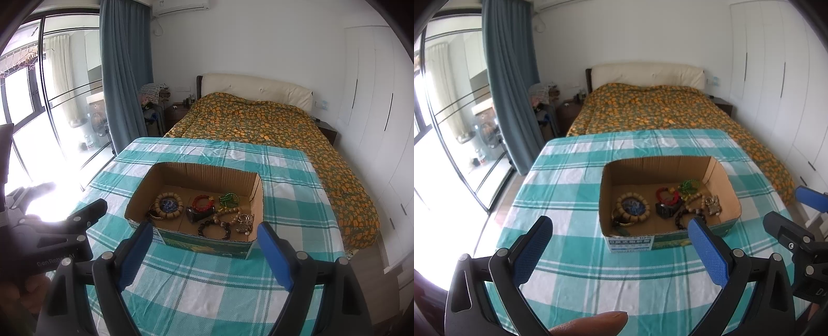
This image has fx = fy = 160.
Input: I'd like the distance from the camera to the metal pendant at (712, 205). Use cm. Use a full sentence.
Output: Along the camera's viewing axis, the metal pendant at (712, 205) is 35.4 cm out.
Input: Estimate how far from the lens the open cardboard box at (723, 179) is. Use cm. Use a full sentence.
Output: From the lens, the open cardboard box at (723, 179) is about 34.2 cm away.
Input: Tell me how far into the scene the dark watch at (667, 209) sits, measured from the camera. Use cm. Use a full sentence.
Output: The range from the camera to the dark watch at (667, 209) is 34.3 cm.
